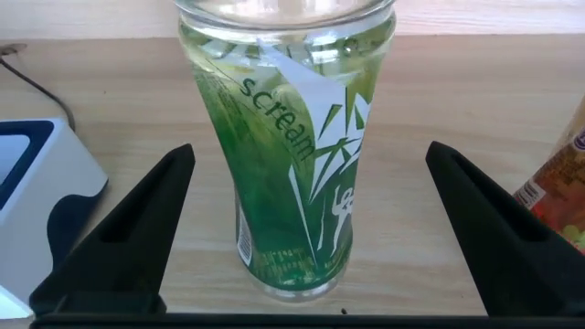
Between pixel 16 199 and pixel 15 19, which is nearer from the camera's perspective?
pixel 16 199

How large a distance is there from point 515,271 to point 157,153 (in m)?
0.263

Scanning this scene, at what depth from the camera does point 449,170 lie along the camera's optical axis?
0.339 feet

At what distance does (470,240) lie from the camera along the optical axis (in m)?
0.092

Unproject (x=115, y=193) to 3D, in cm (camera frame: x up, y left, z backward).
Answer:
(-2.2, 14.3, -24.0)

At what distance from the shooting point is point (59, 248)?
187 mm

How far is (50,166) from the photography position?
0.183 metres

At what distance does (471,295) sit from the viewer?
0.590 feet

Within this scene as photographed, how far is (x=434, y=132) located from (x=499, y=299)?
0.222 meters

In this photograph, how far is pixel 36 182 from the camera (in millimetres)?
172

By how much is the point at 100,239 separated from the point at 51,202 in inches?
5.88

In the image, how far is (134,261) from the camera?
0.238 ft

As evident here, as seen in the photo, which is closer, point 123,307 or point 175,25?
point 123,307

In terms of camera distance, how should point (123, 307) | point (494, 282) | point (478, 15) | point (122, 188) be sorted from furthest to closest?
point (478, 15) → point (122, 188) → point (494, 282) → point (123, 307)

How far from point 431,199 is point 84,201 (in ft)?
0.835

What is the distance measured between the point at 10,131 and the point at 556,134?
0.431m

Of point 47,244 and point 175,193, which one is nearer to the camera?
point 175,193

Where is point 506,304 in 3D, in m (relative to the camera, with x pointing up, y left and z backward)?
(-0.036, -0.056, -0.078)

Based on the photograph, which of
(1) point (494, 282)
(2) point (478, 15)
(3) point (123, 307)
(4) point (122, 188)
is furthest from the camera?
(2) point (478, 15)

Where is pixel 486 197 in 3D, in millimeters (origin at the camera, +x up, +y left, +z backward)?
(-10, -59, -90)

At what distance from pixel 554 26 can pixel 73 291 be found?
0.557 m

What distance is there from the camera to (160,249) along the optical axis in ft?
0.287

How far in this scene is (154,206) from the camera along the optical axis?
0.085 m
